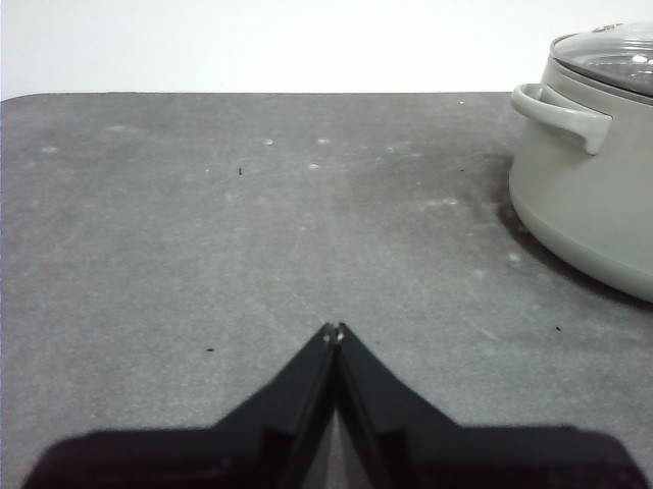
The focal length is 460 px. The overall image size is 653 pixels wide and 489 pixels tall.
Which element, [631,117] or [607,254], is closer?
[631,117]

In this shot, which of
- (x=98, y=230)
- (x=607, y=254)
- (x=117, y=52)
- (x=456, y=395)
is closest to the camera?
(x=456, y=395)

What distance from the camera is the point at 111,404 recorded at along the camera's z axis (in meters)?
0.242

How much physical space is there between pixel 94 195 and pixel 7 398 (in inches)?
8.90

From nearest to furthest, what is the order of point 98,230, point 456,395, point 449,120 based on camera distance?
1. point 456,395
2. point 98,230
3. point 449,120

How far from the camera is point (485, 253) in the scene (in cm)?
36.5

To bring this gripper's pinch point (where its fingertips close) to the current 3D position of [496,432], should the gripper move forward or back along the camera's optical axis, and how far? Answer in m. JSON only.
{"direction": "back", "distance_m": 0.076}

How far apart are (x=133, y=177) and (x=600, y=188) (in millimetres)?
399

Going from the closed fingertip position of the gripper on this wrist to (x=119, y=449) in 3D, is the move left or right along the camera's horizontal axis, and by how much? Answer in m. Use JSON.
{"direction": "left", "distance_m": 0.025}

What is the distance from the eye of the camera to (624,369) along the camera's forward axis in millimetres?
270

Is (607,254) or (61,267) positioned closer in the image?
(607,254)

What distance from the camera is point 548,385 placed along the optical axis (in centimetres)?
26.0

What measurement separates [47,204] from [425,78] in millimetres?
557

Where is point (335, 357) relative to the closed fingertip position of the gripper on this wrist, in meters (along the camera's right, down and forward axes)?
(0.000, 0.000, -0.023)

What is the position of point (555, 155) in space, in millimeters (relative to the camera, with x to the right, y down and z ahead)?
(149, -61, 314)

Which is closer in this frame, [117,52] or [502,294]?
[502,294]

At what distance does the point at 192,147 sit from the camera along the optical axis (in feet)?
1.711

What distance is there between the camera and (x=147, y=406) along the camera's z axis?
242mm

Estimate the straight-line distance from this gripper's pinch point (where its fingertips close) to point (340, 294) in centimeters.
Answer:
18.5

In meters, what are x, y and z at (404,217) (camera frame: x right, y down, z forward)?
(0.062, -0.025, 0.407)

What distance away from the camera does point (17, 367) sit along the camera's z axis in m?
0.260

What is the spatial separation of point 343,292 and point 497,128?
385mm

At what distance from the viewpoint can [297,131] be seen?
57.1 centimetres

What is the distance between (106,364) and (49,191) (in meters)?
0.241

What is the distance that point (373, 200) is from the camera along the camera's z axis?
43.2 centimetres

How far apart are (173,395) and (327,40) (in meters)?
0.580

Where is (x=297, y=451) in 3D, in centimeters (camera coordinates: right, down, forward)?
(-0.6, 3.4, 7.7)
